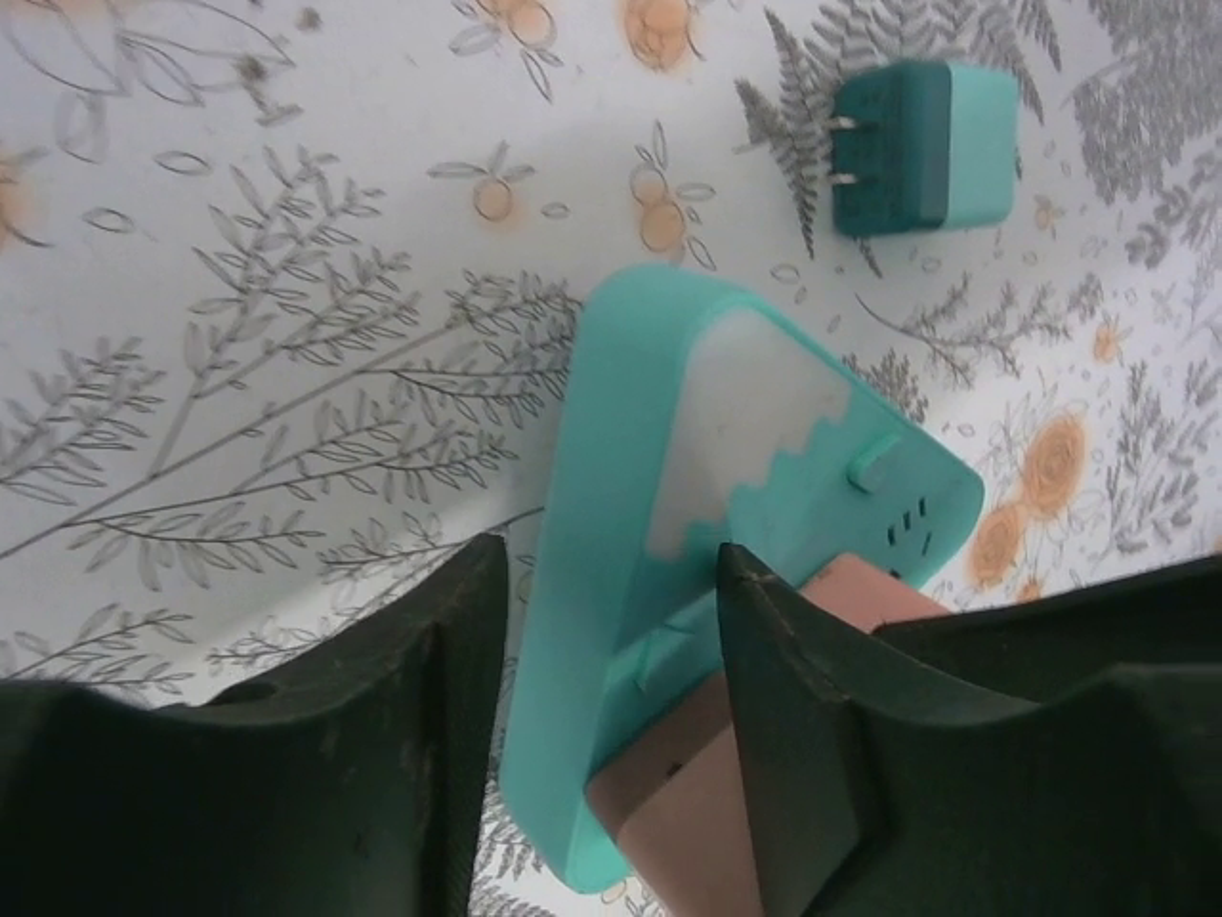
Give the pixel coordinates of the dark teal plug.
<927, 146>
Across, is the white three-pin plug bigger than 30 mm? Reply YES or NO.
I don't see the white three-pin plug anywhere in the frame.
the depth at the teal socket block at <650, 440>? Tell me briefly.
The depth is 134 mm.
